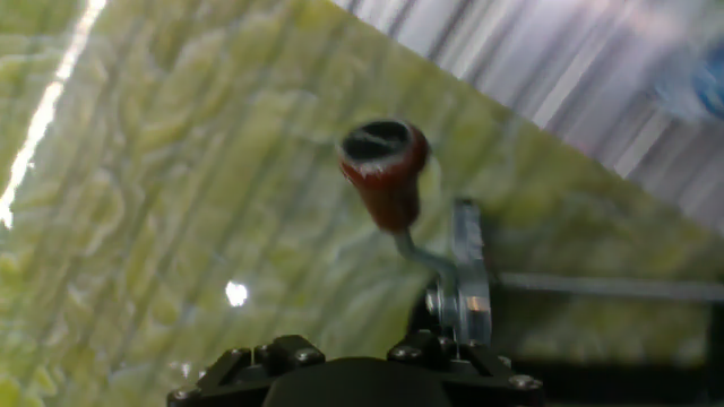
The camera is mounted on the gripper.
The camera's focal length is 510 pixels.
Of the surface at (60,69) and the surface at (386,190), the surface at (60,69) is lower.
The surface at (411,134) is 200 mm above the table.
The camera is 442 mm above the table.
